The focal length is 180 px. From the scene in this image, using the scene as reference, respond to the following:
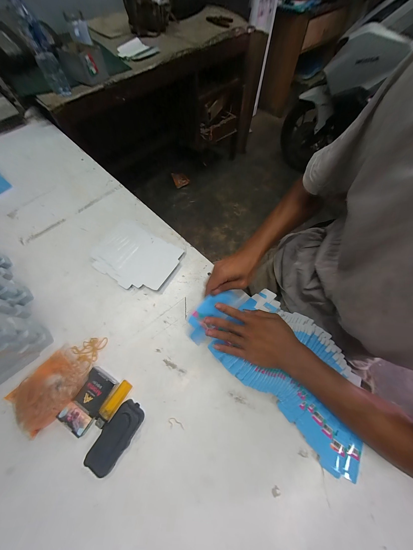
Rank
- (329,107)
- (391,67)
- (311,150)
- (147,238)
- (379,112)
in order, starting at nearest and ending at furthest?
1. (379,112)
2. (147,238)
3. (391,67)
4. (329,107)
5. (311,150)

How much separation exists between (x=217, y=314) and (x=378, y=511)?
39.4cm

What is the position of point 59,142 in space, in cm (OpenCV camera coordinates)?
(-54.8, -49.4, 68.4)

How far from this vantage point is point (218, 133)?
4.262 ft

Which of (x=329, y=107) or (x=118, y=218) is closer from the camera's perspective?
(x=118, y=218)

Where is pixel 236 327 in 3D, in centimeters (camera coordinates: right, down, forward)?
(5.7, 10.0, 34.9)

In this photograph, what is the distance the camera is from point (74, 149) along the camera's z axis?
2.225ft

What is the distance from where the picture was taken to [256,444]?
331 mm

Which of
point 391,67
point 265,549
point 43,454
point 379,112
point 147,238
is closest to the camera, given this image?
point 379,112

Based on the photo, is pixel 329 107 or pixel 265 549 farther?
pixel 329 107

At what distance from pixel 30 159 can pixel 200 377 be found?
36.05 inches

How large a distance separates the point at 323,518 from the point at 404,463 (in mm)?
153

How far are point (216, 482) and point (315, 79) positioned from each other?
2529mm

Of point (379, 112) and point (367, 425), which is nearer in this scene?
point (379, 112)

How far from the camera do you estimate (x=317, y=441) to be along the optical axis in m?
0.32

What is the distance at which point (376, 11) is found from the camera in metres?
0.68

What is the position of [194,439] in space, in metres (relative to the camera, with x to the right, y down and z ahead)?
(-0.021, 0.298, 0.333)

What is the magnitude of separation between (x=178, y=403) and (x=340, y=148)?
0.50 m

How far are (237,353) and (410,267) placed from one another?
27.0cm

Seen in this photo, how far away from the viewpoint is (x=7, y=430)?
1.107ft

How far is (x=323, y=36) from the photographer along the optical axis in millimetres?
1407

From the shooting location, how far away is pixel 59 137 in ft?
2.28

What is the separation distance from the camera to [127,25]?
91.9cm
